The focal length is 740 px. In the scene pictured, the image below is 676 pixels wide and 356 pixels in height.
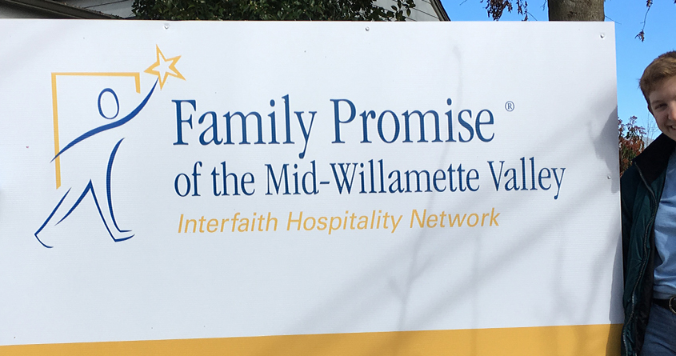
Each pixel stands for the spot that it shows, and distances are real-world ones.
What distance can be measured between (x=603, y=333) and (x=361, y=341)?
0.82 meters

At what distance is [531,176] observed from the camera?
2.52 metres

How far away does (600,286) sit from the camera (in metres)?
2.53

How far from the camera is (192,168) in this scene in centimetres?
232

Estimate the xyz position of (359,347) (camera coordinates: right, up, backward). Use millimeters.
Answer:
(68, -549, -2401)

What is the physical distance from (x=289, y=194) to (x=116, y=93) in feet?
2.06

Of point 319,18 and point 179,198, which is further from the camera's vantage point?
point 319,18

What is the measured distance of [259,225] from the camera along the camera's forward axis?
7.70ft

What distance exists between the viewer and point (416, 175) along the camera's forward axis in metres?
2.44

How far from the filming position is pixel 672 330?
2.24 m

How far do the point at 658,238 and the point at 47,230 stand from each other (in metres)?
1.85

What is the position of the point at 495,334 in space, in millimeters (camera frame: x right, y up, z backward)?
(517, -515, -2480)

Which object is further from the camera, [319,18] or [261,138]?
[319,18]

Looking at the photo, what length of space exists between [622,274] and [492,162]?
0.58 metres

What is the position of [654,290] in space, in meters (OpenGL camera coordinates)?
(0.96, -0.34, -2.32)

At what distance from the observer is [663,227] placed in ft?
7.51

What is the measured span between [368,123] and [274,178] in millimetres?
351

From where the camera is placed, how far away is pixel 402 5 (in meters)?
7.16

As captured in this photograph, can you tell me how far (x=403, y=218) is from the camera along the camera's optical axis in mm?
2426

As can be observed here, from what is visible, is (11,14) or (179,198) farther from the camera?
(11,14)

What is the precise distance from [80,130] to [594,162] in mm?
1682
